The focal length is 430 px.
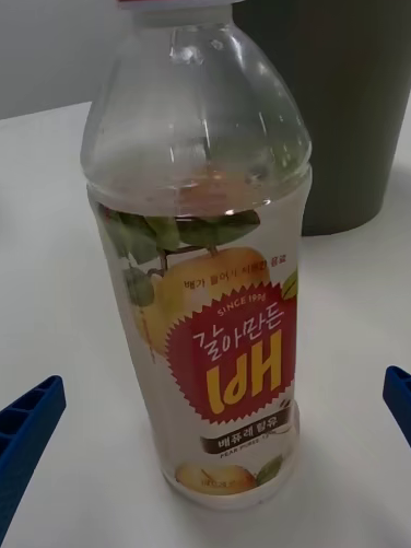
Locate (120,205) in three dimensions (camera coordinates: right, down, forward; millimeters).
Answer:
(-21, -18, 109)

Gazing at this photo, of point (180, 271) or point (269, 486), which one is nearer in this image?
point (180, 271)

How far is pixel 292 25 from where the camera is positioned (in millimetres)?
263

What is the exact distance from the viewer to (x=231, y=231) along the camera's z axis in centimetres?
10.9

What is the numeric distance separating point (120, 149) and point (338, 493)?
0.170 metres

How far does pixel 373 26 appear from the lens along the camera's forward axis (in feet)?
0.872

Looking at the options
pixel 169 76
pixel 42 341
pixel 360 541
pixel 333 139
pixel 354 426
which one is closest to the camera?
pixel 169 76

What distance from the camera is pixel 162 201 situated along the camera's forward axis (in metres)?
0.105

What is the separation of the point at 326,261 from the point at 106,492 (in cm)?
22.4

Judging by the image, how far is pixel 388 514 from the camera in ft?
0.584

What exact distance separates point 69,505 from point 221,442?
84 mm

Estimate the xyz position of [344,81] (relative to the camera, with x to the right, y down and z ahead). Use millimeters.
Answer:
(95, -132, 285)

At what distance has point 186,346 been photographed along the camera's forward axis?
130 mm

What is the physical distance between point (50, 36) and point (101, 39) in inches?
3.99

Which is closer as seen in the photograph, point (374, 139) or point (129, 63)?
point (129, 63)

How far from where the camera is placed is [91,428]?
0.226m

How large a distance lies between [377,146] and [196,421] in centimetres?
27.3

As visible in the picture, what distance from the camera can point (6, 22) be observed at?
0.776 metres

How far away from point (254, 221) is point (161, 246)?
25mm

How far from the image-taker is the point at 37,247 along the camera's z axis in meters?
0.390

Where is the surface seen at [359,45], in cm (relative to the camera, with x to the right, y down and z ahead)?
(10.0, -15.0, 27.1)

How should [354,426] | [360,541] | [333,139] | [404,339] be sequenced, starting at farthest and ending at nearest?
[333,139] > [404,339] > [354,426] > [360,541]

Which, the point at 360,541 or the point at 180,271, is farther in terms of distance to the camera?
the point at 360,541
